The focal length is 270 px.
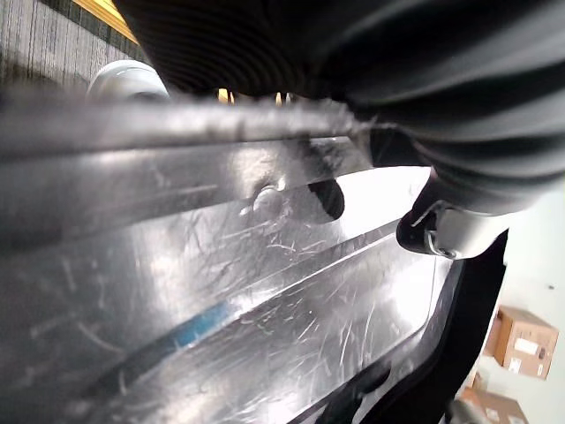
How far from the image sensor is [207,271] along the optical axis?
9.5 cm

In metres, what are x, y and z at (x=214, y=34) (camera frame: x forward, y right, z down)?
(0.068, -0.019, -0.047)

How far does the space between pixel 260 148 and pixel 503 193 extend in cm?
6.7

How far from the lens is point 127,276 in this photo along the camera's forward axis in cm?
7.9

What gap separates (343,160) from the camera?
10.1 centimetres

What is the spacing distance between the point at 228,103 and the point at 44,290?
7.1 cm

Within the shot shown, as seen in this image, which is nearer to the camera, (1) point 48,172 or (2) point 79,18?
(1) point 48,172

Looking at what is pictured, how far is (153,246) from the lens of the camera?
0.271 ft

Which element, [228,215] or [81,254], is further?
[228,215]

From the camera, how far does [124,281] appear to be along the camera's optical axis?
0.079 m

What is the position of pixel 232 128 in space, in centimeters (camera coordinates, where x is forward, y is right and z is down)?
(8.1, -1.8, -2.8)

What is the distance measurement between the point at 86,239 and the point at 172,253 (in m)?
0.023

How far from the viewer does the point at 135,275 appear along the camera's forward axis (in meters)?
0.080

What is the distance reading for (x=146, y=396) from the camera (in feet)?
0.301

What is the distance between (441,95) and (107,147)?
0.250ft

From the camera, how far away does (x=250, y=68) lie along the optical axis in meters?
0.073

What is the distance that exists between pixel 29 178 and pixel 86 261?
0.99 inches

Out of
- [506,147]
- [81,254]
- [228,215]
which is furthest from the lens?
[228,215]

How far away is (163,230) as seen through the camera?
0.084 m

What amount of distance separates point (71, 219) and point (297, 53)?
7.0cm

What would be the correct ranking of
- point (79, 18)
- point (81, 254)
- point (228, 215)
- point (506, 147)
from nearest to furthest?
point (506, 147) < point (81, 254) < point (228, 215) < point (79, 18)

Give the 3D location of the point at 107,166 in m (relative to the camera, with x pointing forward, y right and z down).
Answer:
(0.070, -0.048, -0.014)
